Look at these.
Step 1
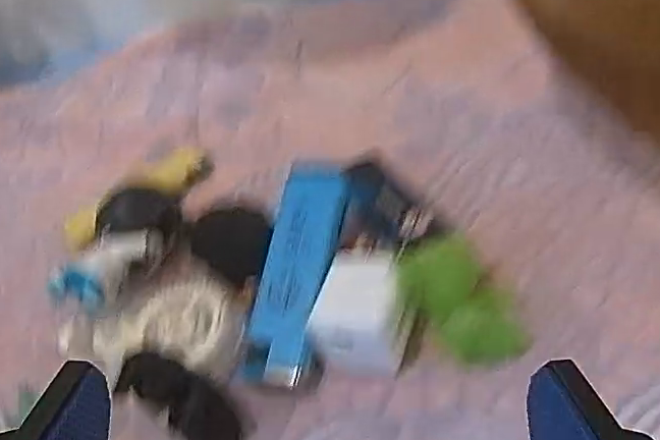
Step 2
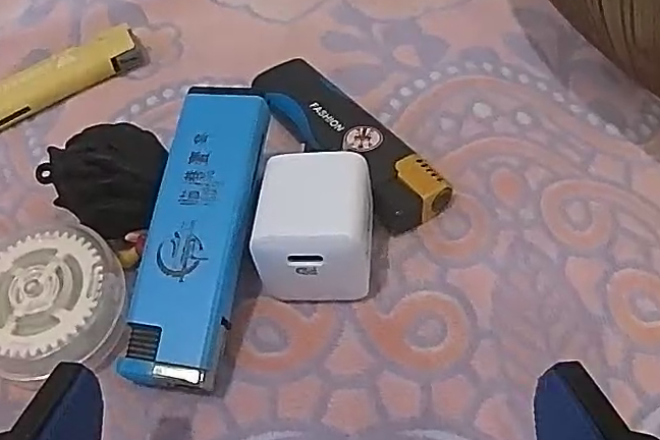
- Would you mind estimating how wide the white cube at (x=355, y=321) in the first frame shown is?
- Something like 31mm.
